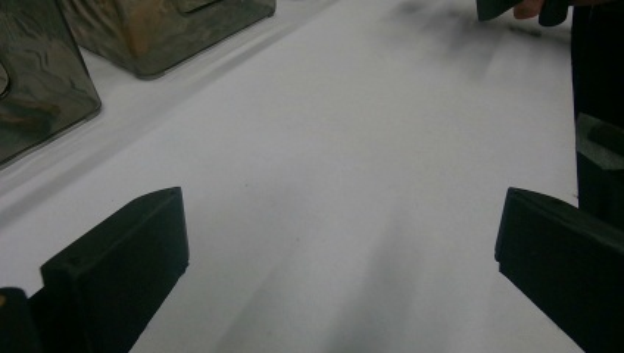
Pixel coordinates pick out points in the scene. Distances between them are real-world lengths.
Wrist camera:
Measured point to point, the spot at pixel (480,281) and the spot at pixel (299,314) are 3.4 inches apart.
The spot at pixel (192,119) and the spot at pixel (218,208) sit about 2.6 inches from each other.
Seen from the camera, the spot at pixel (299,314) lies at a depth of 5.0 inches.
